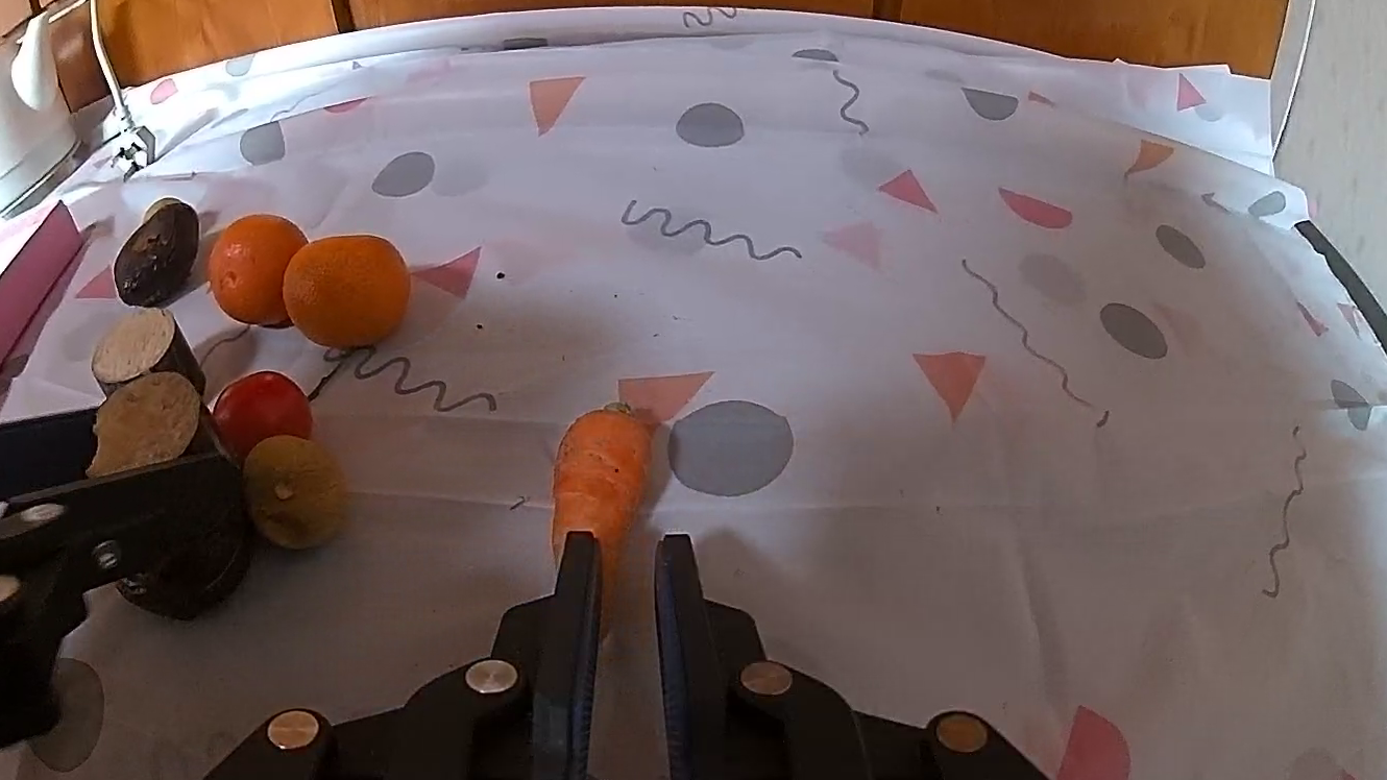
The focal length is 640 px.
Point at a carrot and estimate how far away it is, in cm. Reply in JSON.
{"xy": [603, 473], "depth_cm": 14.0}
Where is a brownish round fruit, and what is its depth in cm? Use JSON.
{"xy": [295, 491], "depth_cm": 12.9}
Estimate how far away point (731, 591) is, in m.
0.129
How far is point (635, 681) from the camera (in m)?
0.116
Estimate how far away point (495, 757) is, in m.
0.068
